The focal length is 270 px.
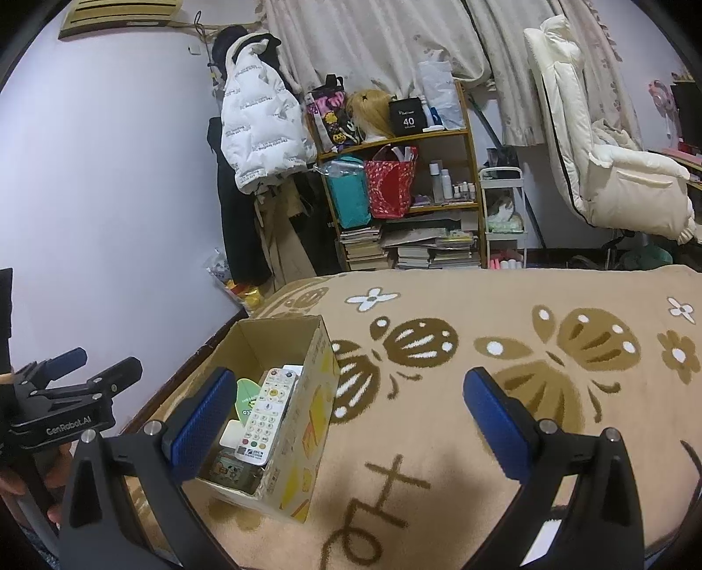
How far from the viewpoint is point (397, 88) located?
99.8 centimetres

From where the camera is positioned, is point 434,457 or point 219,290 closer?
point 434,457

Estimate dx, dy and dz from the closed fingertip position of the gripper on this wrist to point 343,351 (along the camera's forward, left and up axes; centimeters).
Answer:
(31.3, 1.4, -6.4)

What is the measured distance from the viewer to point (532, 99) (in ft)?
2.501

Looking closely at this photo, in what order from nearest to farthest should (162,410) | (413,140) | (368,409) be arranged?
1. (368,409)
2. (162,410)
3. (413,140)

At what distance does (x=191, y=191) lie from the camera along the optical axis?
113.5 cm

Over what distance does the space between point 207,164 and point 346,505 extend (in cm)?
154.4

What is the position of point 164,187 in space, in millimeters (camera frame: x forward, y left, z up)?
(1003, 894, 496)

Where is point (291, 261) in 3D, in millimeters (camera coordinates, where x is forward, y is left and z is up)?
(1318, 295, 146)

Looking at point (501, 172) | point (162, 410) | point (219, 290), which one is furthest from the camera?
point (219, 290)

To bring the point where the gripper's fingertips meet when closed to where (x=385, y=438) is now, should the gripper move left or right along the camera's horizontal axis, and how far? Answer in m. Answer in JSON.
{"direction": "right", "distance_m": 0.040}

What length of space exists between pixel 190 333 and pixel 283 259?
0.613m

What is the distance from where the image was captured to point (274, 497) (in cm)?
17.2

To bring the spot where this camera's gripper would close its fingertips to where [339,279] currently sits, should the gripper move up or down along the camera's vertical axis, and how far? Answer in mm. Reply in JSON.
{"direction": "up", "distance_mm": 68}

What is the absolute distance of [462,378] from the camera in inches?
13.28

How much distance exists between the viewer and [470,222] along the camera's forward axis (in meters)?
1.155

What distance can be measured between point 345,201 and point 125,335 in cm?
116.4

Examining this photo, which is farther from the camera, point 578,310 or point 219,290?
point 219,290

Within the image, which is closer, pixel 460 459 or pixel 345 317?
pixel 460 459

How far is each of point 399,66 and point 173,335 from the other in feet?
5.439

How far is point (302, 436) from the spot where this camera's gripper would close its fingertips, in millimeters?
168

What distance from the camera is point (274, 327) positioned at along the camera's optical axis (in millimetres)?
385

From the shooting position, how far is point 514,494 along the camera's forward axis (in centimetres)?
17.7

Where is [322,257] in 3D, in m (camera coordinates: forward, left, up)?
(1.373, 0.145, 0.170)

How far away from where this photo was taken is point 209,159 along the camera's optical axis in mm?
1201

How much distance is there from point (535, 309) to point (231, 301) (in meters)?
1.428

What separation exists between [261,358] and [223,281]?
0.961 meters
